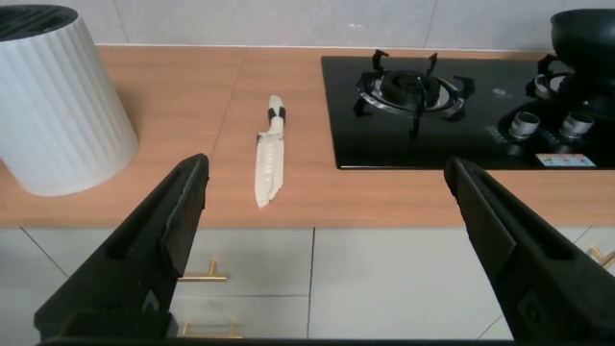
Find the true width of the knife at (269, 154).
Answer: 4.0 centimeters
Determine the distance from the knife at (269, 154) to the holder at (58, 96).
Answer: 25.5 centimeters
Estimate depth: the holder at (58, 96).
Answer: 34.5 centimeters
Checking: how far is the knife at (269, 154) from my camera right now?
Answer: 45.0 centimeters
